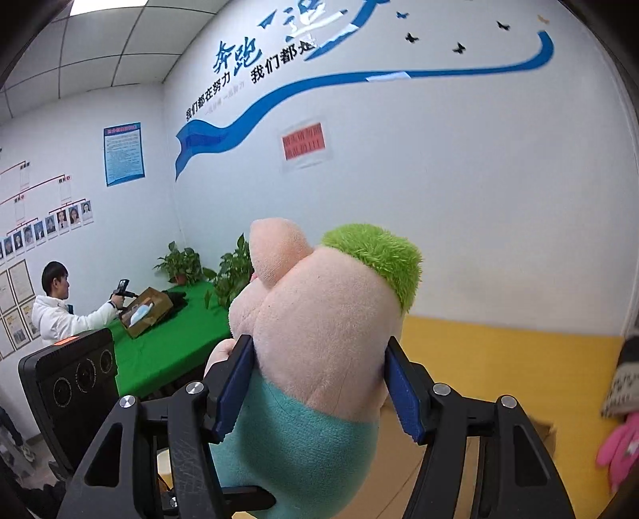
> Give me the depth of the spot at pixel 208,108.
Somewhere near 1258 mm.
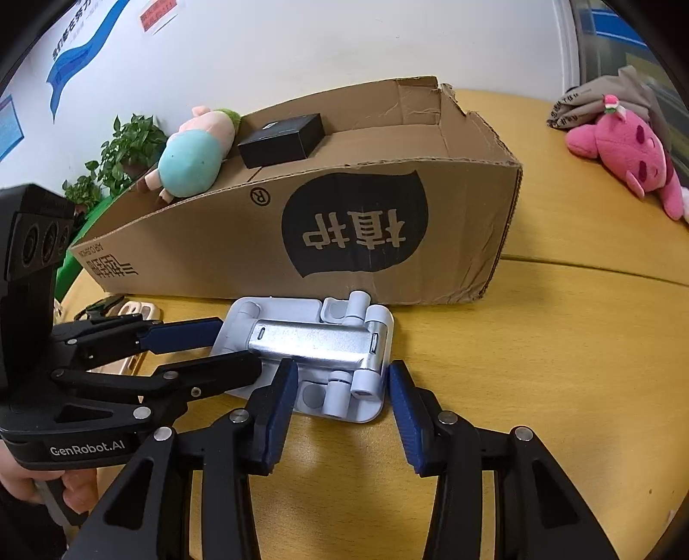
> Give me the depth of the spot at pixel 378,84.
Somewhere near 293 mm.
